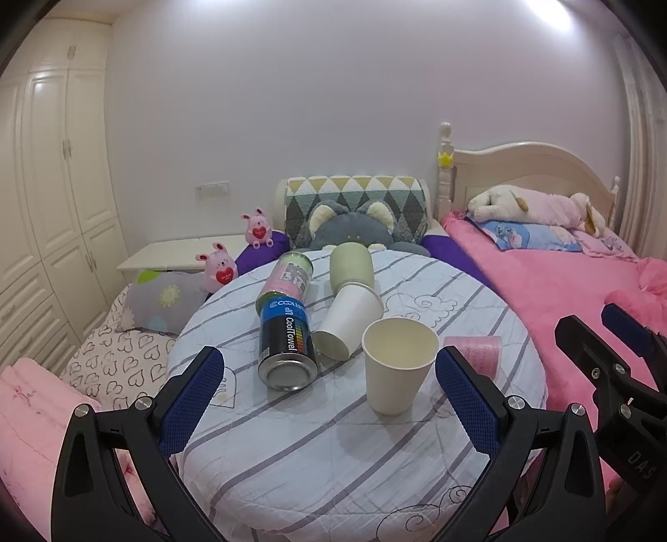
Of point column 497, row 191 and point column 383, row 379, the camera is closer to point column 383, row 379.
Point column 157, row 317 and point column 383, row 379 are 43 inches apart.
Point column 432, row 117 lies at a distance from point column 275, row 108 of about 31 inches.
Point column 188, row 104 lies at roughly 42 inches from the camera.
